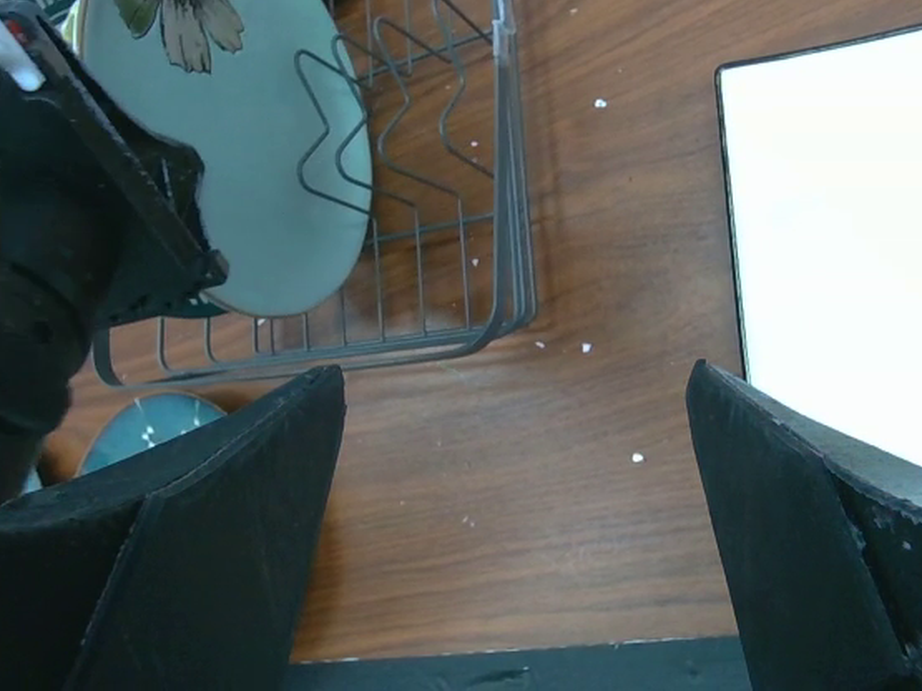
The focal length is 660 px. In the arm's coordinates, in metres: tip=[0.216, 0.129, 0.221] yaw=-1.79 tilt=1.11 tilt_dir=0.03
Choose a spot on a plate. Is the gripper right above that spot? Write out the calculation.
Plate: at (198, 17)
Going straight down, the gripper lands at: (700, 399)
Error right in the picture ≈ -0.193 m
Error up in the picture ≈ 0.177 m
Picture right, in the arm's axes = (cos(yaw), sin(yaw)) = (cos(-1.79), sin(-1.79)) = (-0.217, -0.976)
Picture up, in the arm's axes = (-sin(yaw), cos(yaw)) = (0.976, -0.217)
Move = error right × picture right + error up × picture up = -0.193 × (-0.217, -0.976) + 0.177 × (0.976, -0.217) = (0.215, 0.150) m
New position = tip + move = (0.216, 0.129) + (0.215, 0.150) = (0.431, 0.279) m
Length of the move = √(0.215² + 0.150²) = 0.262 m
Lined up (within 0.02 m)? 0.262 ≥ 0.02, so no
